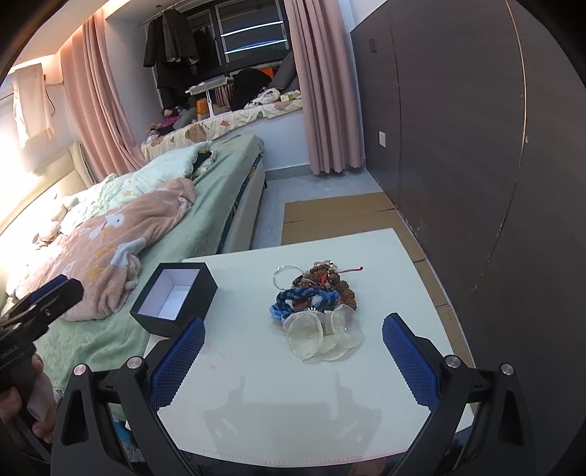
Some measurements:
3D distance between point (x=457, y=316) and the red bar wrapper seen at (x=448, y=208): not in this picture
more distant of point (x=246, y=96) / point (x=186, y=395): point (x=246, y=96)
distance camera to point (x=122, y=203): 812mm
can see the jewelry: yes
